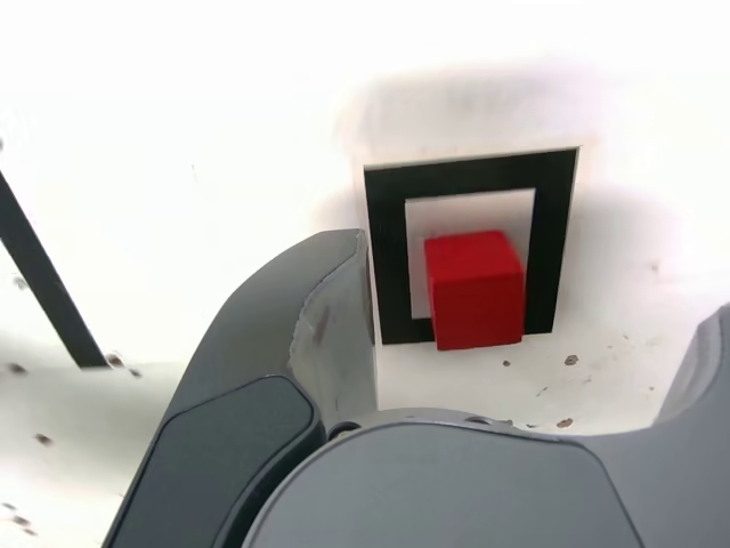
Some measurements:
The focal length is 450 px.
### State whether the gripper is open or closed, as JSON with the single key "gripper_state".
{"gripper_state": "open"}

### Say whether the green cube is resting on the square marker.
The cube on the square marker is red, not green.

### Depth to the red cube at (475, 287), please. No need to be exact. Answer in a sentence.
It's 0.19 m away.

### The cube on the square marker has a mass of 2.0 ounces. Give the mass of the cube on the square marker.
2.0 ounces

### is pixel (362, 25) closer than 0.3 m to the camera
Yep

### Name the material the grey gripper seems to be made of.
Grey plastic

